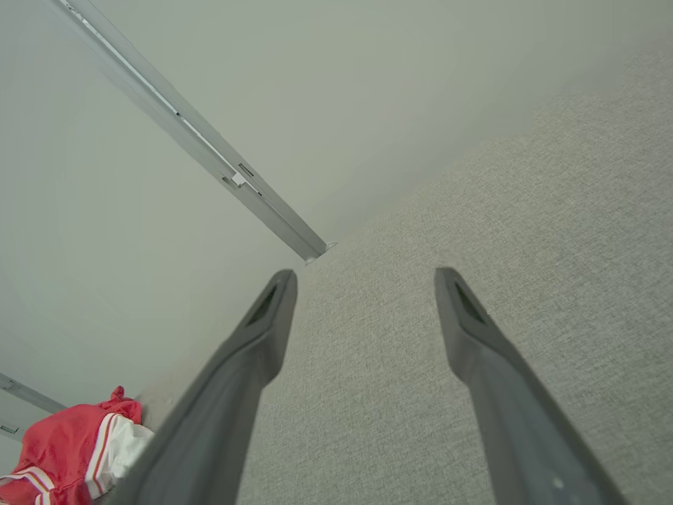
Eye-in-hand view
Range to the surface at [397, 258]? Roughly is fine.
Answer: 35cm
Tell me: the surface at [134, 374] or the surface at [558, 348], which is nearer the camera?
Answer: the surface at [558, 348]
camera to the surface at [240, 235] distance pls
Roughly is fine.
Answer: 82cm
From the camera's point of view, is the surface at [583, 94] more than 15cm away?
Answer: yes
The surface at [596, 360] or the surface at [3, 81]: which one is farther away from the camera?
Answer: the surface at [3, 81]
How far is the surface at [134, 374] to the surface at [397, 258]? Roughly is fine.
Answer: 106cm
